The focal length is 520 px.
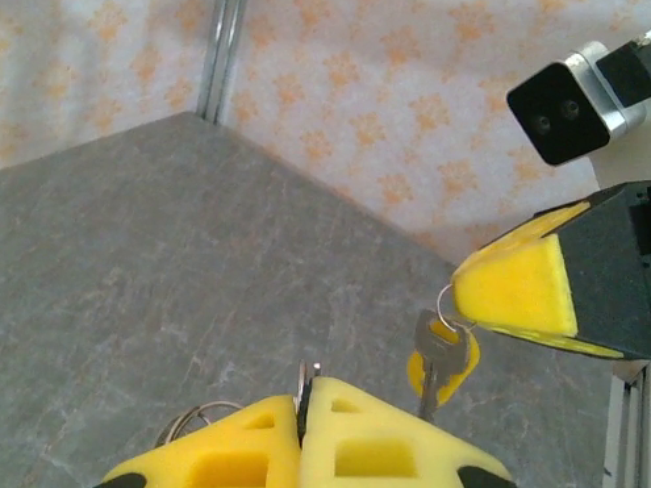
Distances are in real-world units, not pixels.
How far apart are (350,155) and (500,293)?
60.6 centimetres

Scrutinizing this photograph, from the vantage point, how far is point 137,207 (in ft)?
1.973

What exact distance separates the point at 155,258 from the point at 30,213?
0.145m

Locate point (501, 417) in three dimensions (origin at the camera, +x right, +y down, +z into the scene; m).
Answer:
(0.173, 0.170, 0.526)

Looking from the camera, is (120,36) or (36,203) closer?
(36,203)

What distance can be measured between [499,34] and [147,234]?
0.470 metres

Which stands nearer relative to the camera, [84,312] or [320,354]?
[84,312]

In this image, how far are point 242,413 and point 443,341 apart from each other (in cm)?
13.5

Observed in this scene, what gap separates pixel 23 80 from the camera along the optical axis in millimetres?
547

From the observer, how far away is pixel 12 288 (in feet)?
1.505

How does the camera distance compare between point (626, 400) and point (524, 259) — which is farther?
point (626, 400)

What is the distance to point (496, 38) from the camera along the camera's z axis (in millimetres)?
611

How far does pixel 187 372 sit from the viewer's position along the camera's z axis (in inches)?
17.79

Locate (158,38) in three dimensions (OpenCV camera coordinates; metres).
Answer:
(-0.230, -0.283, 0.686)

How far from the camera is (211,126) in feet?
2.643

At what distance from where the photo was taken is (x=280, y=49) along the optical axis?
754 mm

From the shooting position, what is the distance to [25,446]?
1.190 feet

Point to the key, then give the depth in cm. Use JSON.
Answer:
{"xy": [439, 365], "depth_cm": 20.7}
